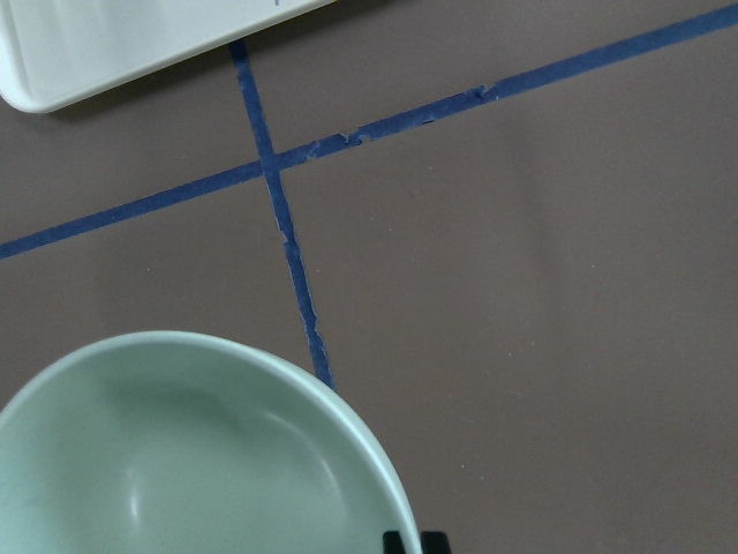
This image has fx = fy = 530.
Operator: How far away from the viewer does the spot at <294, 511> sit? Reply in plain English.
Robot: The camera is separated from the spot at <294, 511> by 0.191 metres.
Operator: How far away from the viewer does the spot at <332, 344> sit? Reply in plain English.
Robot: The camera is separated from the spot at <332, 344> by 0.325 metres.
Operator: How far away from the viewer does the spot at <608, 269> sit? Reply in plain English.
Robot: The camera is separated from the spot at <608, 269> by 0.288 metres.
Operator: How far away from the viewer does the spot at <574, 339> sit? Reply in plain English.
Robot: The camera is separated from the spot at <574, 339> by 0.294 metres.
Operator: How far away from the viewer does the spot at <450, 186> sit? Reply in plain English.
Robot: The camera is separated from the spot at <450, 186> by 0.304 metres.
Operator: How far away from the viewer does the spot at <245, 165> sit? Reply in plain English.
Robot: The camera is separated from the spot at <245, 165> by 0.331 metres.
